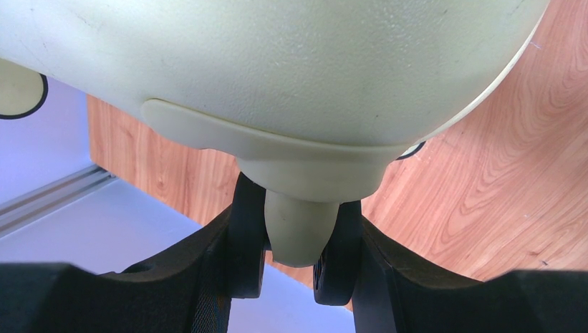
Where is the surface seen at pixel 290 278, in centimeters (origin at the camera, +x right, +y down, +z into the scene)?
(-0.6, 18.2, 49.7)

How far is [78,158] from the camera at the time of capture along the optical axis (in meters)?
0.520

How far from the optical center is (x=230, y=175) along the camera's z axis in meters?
0.426

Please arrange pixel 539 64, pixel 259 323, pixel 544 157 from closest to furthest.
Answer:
pixel 539 64, pixel 544 157, pixel 259 323

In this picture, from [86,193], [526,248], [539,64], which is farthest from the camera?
[86,193]

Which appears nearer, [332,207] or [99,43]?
[99,43]

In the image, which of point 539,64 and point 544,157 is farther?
point 544,157

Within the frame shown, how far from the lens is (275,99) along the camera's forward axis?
0.061 meters

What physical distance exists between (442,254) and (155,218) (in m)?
0.453

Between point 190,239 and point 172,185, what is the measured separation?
0.413m

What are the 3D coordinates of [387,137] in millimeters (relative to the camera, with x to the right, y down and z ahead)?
(20, -6, 67)

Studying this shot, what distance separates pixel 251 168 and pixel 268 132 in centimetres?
1.6

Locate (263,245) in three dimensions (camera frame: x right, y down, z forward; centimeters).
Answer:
(-1.0, 2.7, 10.5)

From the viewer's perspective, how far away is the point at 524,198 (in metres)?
0.291

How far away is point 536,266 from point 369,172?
0.348 m

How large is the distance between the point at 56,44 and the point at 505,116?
1.035 feet

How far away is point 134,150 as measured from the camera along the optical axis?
1.581ft

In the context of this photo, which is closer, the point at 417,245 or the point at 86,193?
the point at 417,245

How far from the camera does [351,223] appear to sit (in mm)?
106

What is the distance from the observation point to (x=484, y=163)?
0.293 meters

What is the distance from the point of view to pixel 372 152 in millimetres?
70

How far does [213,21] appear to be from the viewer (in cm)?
5.4

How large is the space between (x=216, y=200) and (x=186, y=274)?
396 millimetres
